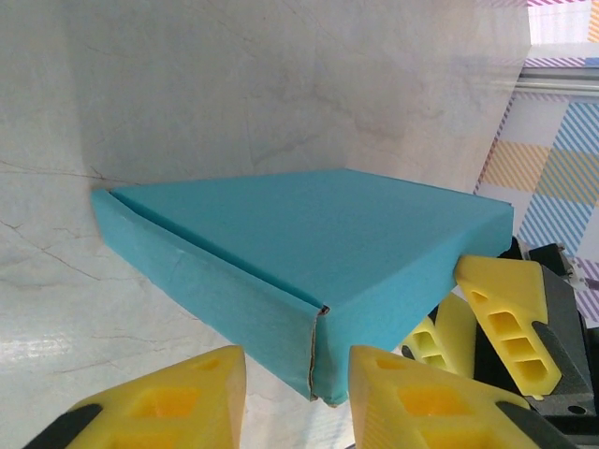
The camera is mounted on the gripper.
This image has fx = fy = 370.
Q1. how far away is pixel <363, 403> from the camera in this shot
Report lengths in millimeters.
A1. 75

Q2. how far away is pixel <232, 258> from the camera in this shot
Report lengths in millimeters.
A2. 117

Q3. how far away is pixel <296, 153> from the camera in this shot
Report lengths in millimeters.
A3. 261

